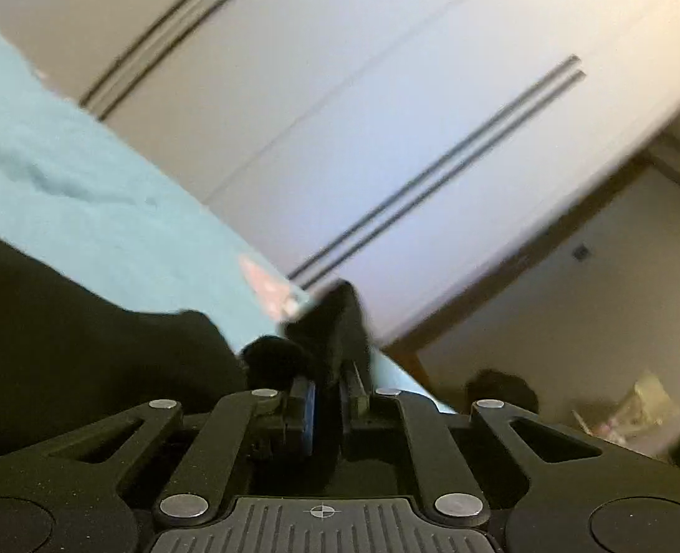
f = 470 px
Operator: quick q: the surface at 432,227 farther from cam than the surface at 360,37? Reply YES or NO.
Robot: YES
Operator: Can you tell how far the surface at 402,191 is from the camera in feet? Tell me briefly.
Robot: About 4.5 feet from the camera.
Operator: Is the surface at 467,324 nearer the camera than the surface at 556,95, or is it the reverse? Answer in a sentence.
Robot: That's the surface at 556,95.
Operator: What's the distance from my viewpoint to the surface at 235,219 in feet? Tell me briefly.
Robot: 4.3 feet or so.
Operator: How far would I have to move to get from the surface at 556,95 to the surface at 467,324 in a straight line in feet? Tell me briefly.
Robot: 6.0 feet
